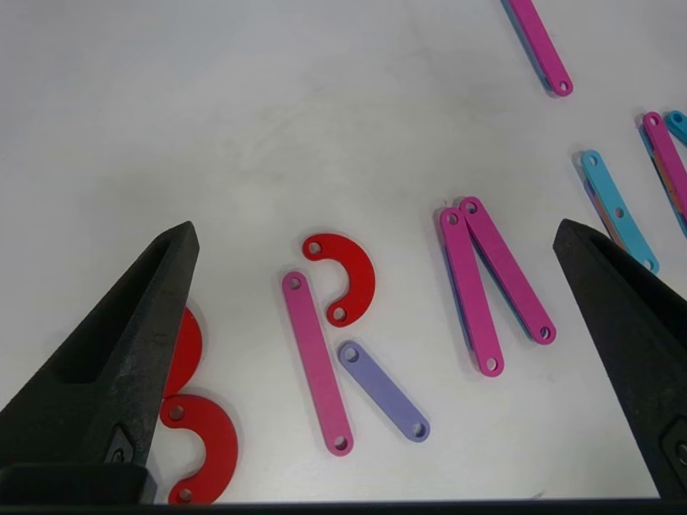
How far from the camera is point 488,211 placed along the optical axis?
375mm

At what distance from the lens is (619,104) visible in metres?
0.429

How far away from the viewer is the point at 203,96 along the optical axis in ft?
1.114

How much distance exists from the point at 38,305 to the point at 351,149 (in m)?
0.239

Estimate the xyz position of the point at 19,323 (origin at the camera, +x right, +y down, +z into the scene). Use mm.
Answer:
(-201, 41, 285)

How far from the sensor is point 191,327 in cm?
30.1

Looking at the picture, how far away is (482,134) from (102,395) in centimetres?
37.3

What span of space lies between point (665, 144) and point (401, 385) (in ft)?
1.089

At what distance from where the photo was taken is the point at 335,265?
33.7 cm

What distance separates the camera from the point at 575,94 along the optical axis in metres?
0.420

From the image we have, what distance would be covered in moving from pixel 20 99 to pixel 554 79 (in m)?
0.421

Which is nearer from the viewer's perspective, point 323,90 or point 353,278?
point 353,278

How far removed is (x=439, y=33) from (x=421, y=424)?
0.322 metres

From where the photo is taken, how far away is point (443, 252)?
360mm

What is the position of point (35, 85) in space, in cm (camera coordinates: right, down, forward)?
(-21.2, -11.9, 31.4)

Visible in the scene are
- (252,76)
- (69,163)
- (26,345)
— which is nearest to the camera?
(26,345)

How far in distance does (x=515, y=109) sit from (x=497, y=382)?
23.3cm

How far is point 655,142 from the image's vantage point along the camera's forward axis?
41.8 centimetres

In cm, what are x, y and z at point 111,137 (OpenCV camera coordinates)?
(-16.2, -8.3, 31.9)

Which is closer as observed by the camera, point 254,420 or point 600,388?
point 254,420

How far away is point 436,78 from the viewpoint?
1.276ft

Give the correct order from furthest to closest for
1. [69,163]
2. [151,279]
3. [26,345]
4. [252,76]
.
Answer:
[252,76]
[69,163]
[26,345]
[151,279]

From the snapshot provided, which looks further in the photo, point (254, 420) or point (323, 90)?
point (323, 90)
